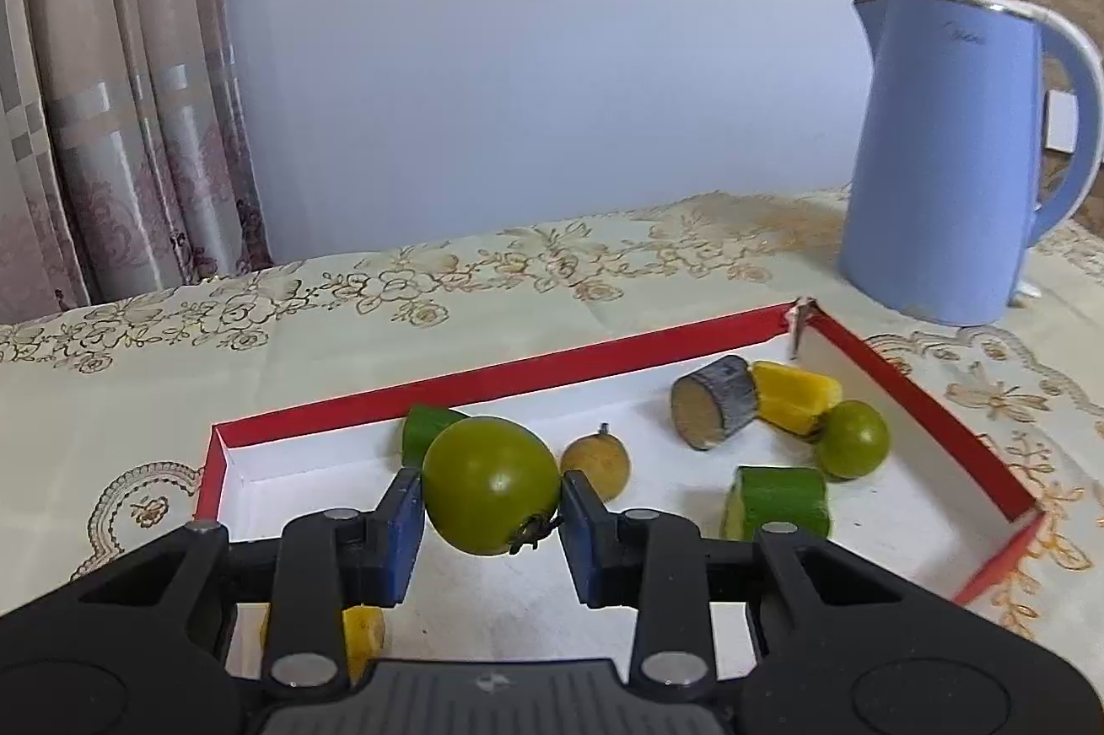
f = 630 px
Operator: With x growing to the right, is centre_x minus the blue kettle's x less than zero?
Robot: yes
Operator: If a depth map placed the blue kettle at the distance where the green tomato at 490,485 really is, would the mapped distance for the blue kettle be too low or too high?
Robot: too low
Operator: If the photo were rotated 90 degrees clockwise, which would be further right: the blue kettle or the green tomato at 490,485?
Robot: the blue kettle
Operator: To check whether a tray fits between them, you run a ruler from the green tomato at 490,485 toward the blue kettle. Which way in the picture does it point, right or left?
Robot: right
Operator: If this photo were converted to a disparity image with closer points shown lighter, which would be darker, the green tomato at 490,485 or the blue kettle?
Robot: the blue kettle
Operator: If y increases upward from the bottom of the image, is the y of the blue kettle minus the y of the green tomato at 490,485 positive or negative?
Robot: positive
